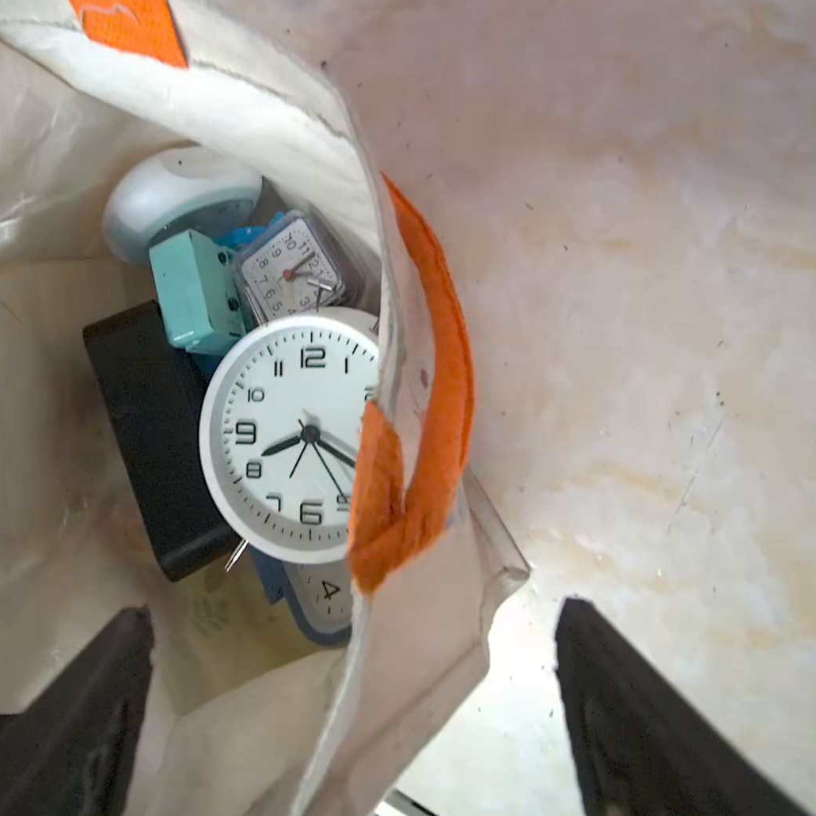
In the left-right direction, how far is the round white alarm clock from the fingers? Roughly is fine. For the fingers to line up with the round white alarm clock, the hand should shift 1 inch to the left.
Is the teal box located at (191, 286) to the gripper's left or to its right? With the gripper as reference, the teal box sits to the left.
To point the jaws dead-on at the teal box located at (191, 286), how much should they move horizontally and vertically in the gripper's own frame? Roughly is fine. To center the teal box located at (191, 286) on the tool axis, the gripper moves 4 inches left and 1 inch down.
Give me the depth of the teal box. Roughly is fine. In camera coordinates, the teal box has a depth of 12 inches.
